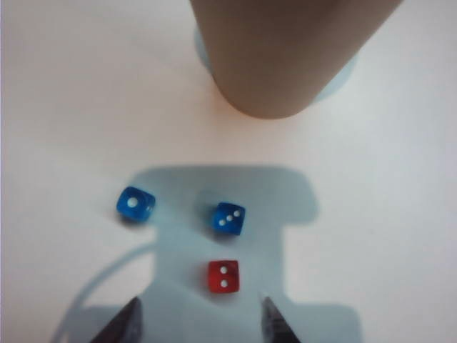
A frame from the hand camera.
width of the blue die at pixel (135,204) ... 1.4cm.
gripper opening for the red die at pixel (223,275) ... 1.2cm.
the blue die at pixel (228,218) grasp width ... 1.2cm.
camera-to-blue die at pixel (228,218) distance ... 13.0cm.
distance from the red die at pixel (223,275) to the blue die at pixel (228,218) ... 2.2cm.
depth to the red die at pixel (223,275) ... 12.5cm.
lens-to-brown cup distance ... 9.6cm.
